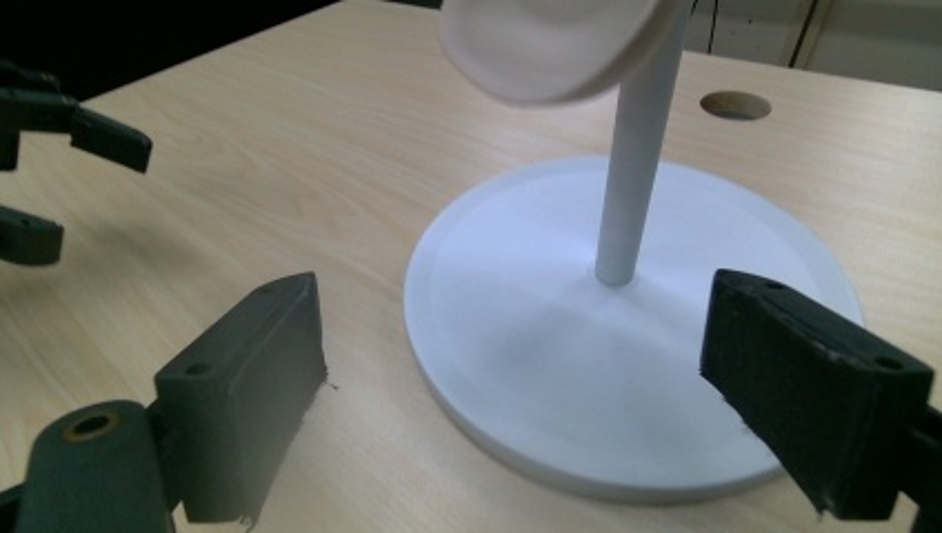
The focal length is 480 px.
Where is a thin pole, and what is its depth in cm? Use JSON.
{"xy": [638, 167], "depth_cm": 18.8}
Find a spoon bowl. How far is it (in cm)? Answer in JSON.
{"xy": [545, 43], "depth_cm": 15.2}
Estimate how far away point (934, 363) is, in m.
0.20
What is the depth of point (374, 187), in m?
0.33
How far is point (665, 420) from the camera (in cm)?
18.1
